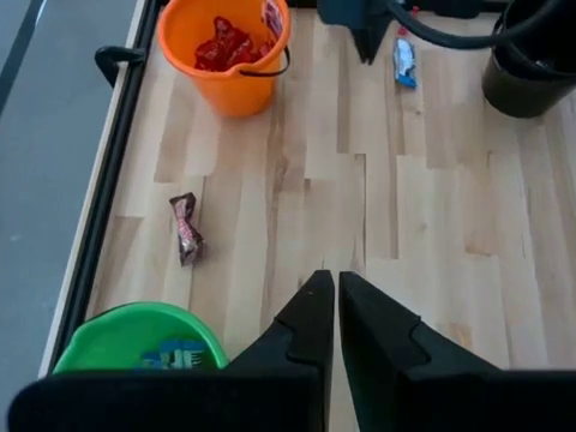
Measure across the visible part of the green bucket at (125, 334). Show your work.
True size ≈ 12.9 cm
Opposite edges: (72, 338), (213, 334)
Size in pixels = √((213 - 72)² + (338 - 334)²) = 141 px
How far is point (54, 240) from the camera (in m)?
1.406
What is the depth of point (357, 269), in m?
0.510
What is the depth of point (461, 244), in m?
0.516
